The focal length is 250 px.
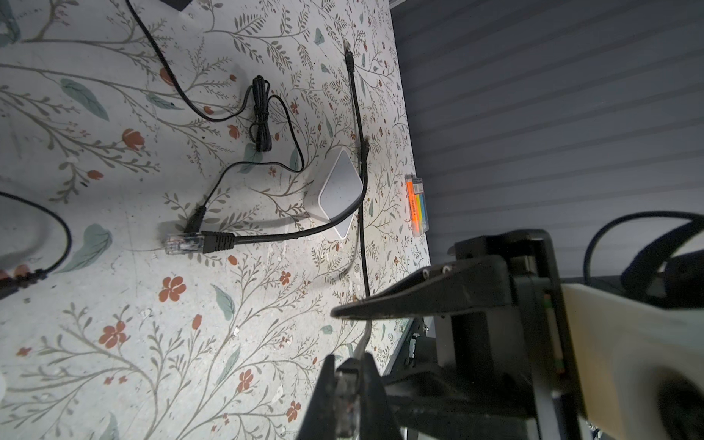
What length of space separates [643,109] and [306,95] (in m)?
0.679

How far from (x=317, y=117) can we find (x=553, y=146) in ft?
1.896

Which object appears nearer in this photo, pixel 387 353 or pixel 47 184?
pixel 47 184

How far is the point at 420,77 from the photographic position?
0.703 m

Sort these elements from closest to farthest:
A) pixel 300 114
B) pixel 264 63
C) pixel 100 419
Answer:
pixel 100 419, pixel 264 63, pixel 300 114

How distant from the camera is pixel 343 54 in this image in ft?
1.373

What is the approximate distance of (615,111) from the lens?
545 mm

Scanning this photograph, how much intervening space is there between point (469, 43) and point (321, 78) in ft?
1.595

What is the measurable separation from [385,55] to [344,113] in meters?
0.295

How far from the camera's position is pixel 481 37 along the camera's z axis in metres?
0.622

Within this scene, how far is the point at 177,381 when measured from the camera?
0.550 feet

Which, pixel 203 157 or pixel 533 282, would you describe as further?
pixel 203 157

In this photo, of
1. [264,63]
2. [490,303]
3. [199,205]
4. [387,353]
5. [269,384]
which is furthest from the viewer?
[387,353]

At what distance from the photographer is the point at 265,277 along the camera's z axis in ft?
0.787

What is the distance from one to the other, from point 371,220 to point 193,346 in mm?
316

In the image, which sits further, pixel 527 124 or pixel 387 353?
pixel 527 124

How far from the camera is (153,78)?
0.173m

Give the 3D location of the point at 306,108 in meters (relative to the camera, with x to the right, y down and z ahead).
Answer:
(-0.058, -0.130, 0.320)

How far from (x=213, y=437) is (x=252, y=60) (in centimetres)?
30.3

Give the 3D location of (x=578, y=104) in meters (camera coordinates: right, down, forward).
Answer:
(0.493, -0.234, 0.569)

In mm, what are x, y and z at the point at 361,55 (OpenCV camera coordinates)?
(17, -285, 478)

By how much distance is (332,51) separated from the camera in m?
0.389

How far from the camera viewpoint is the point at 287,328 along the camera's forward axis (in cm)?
25.7
